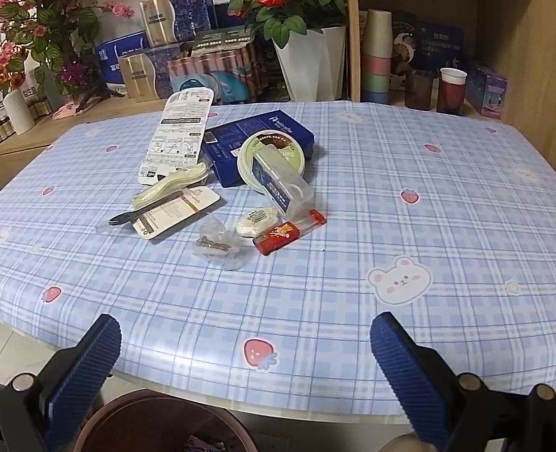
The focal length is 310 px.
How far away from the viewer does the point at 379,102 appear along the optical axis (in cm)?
66.2

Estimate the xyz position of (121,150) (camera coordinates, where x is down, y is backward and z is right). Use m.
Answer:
(-0.155, -0.559, -0.311)

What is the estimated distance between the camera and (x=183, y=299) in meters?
0.289

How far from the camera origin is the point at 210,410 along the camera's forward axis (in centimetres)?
34.7

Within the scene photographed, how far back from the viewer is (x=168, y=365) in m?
0.243

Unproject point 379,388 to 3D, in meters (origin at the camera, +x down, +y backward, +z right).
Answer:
(0.128, -0.216, 0.083)

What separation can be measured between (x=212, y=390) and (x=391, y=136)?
1.566 ft

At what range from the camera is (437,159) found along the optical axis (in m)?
0.453

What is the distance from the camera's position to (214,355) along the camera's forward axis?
0.803ft

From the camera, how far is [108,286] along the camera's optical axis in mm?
303

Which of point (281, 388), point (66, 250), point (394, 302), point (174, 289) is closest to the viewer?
point (281, 388)

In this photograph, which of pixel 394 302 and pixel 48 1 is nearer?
pixel 394 302

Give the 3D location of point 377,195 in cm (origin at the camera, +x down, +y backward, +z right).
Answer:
(-3.9, -38.8, 12.8)

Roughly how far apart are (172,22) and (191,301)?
82.5cm

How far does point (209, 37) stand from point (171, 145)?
48.9cm

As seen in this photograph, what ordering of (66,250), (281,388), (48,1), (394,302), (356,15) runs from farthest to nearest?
(48,1) > (356,15) > (66,250) > (394,302) > (281,388)

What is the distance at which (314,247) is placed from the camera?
0.331 meters

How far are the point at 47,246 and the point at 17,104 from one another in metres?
1.047

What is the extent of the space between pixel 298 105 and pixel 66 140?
602 millimetres

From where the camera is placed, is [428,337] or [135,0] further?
[135,0]

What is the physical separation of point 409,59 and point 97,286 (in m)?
0.863

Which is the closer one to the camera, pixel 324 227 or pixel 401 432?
pixel 324 227

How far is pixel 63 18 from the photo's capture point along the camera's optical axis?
73.4 centimetres
